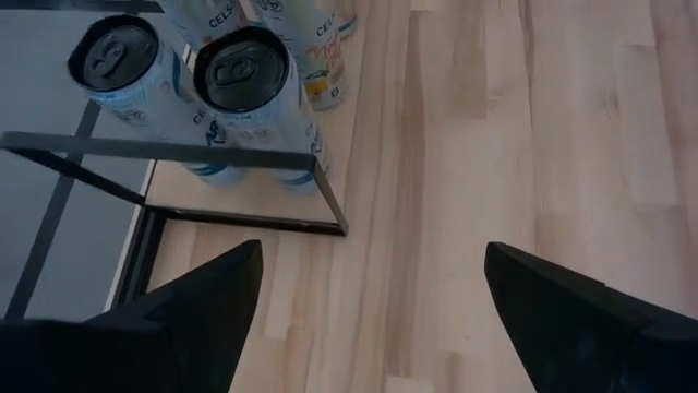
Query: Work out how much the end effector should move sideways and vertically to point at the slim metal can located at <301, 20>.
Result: 0.046 m left, then 0.090 m up
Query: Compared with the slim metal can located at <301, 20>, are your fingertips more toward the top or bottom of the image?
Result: bottom
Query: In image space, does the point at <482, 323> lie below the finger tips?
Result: yes
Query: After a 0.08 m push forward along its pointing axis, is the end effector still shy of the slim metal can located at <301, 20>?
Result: yes
